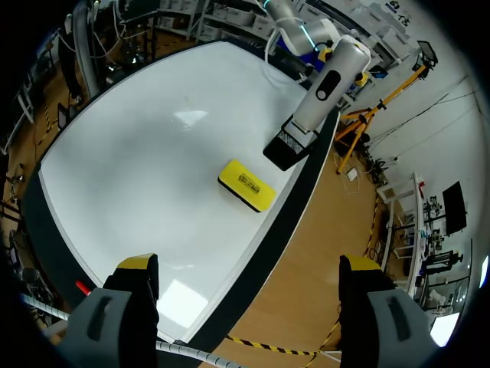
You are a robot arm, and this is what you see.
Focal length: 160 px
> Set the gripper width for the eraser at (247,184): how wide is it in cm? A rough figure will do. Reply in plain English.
Best guess: 5 centimetres.
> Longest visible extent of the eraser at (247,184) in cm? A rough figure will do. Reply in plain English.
It's 11 centimetres long.
